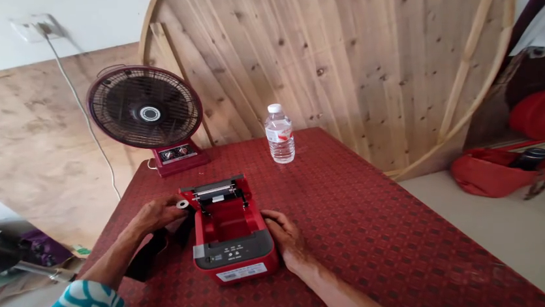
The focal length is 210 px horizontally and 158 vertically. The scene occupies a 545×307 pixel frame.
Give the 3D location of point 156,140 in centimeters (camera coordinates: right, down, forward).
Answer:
(-37.4, -5.5, 62.4)

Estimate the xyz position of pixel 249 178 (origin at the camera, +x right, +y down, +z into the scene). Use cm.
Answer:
(-7.0, 9.2, 58.4)

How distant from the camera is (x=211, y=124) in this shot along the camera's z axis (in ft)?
2.889

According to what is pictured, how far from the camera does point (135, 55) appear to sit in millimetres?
675

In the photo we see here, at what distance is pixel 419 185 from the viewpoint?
62.35 inches

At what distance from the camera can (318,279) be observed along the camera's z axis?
0.296 meters

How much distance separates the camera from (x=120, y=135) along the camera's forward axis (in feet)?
1.940

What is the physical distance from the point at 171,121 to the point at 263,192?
39.5 centimetres

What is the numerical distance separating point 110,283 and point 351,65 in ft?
3.702

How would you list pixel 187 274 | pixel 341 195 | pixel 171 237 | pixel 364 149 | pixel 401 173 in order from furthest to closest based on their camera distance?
pixel 401 173 > pixel 364 149 > pixel 341 195 > pixel 171 237 > pixel 187 274

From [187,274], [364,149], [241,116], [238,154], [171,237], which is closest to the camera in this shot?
[187,274]

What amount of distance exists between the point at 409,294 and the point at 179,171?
0.644m

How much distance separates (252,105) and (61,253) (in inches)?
60.67

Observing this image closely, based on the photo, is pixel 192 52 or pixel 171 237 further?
pixel 192 52

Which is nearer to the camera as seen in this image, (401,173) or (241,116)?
(241,116)

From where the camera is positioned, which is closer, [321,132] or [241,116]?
[321,132]

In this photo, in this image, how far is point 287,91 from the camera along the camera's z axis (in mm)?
902

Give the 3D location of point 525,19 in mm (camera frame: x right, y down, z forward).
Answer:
(1145, -814, 1224)

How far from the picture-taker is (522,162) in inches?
54.83

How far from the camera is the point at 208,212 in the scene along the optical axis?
1.323ft

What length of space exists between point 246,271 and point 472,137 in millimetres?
2142

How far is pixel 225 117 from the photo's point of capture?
877 millimetres

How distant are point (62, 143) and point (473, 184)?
6.903 ft
